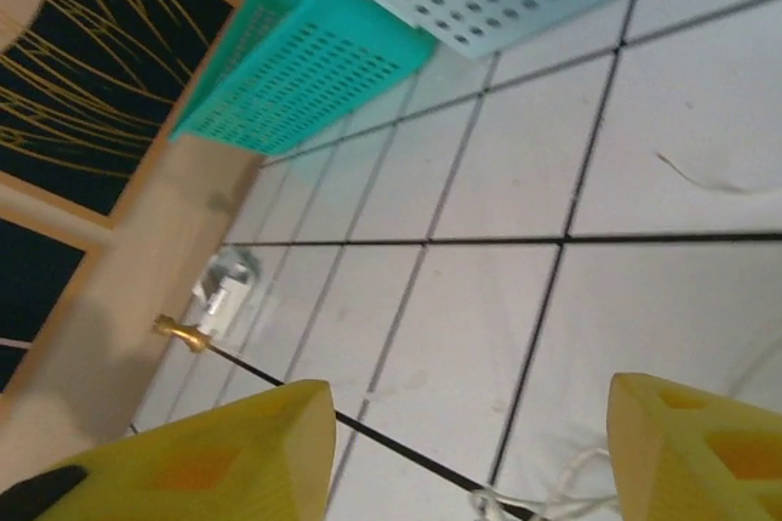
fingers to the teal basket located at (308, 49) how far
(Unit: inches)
14.5
